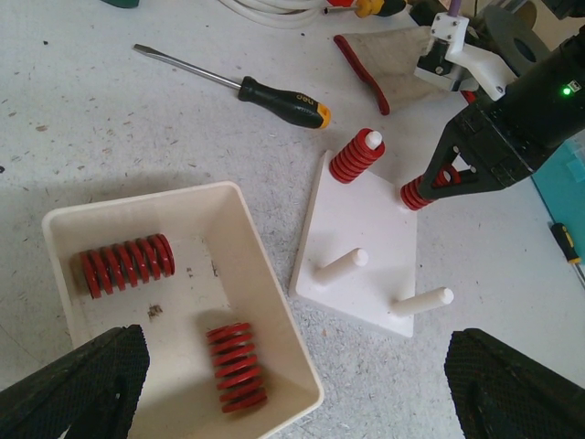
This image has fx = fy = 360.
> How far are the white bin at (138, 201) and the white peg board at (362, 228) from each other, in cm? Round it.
The distance is about 21 cm.
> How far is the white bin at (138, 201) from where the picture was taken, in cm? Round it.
It's roughly 20 cm from the lens.
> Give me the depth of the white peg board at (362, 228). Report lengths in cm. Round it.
Looks like 35 cm.
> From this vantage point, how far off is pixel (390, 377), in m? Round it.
The camera is 0.31 m from pixel (390, 377).
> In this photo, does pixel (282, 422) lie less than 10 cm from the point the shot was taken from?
No
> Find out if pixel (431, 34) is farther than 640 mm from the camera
No
